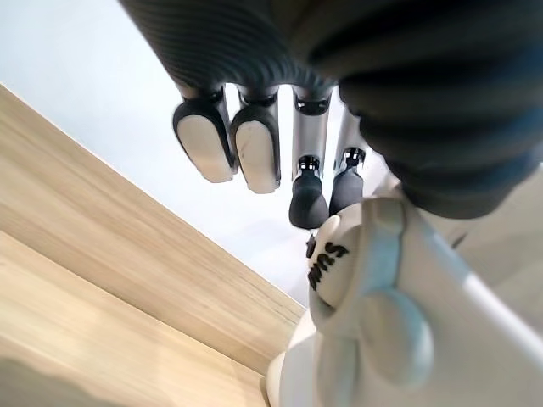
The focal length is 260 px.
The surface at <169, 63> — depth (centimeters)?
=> 6.9 centimeters
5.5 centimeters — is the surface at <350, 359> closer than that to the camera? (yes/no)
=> no
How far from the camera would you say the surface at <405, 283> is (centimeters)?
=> 7.4 centimeters
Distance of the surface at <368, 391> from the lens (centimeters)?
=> 7.9 centimeters
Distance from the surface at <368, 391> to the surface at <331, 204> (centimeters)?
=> 7.0 centimeters
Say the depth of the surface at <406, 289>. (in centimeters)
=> 7.3 centimeters
